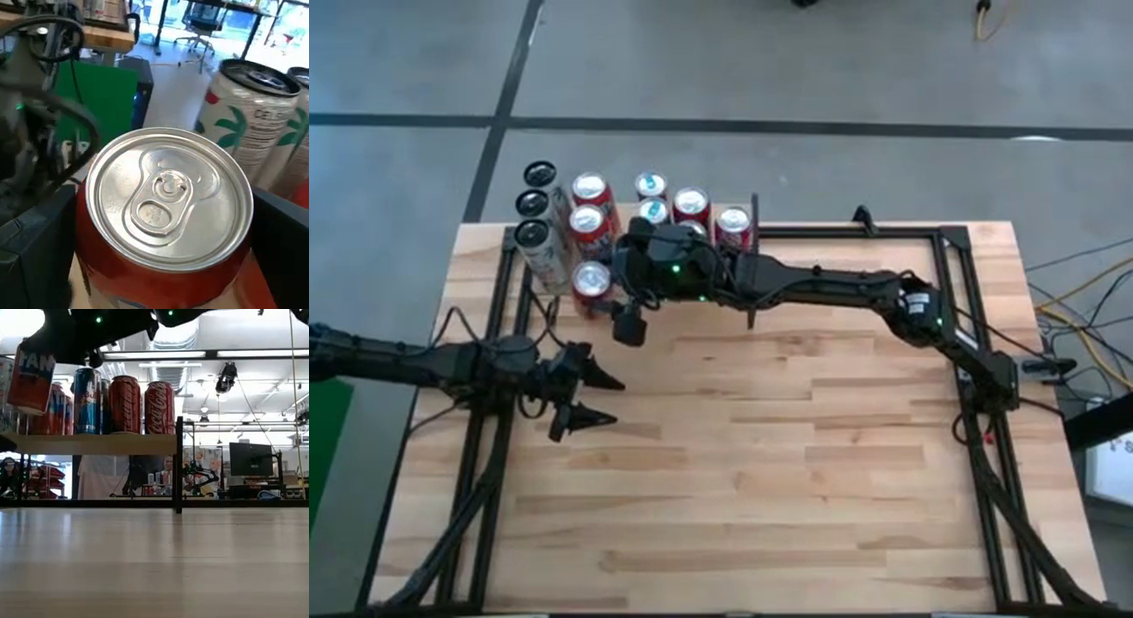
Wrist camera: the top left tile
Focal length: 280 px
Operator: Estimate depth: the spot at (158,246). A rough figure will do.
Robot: About 0.08 m.
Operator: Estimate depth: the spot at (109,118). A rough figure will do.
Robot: About 1.40 m.
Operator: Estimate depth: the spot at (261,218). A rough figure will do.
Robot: About 0.09 m.
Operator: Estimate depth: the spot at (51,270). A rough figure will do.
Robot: About 0.08 m.
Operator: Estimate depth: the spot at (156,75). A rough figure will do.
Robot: About 3.24 m.
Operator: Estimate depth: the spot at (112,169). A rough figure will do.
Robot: About 0.09 m.
